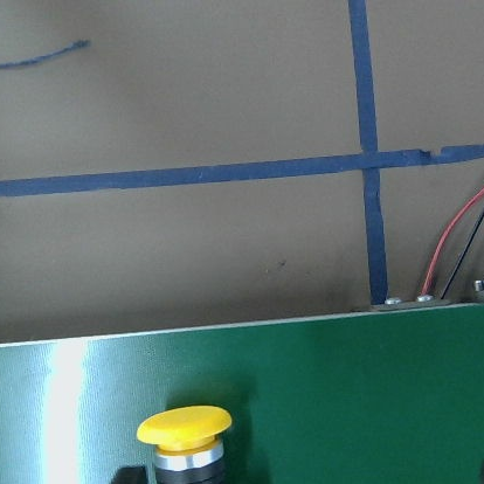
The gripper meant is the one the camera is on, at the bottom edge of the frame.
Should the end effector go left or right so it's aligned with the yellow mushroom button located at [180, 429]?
Left
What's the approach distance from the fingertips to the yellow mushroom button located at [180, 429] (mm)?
67 millimeters
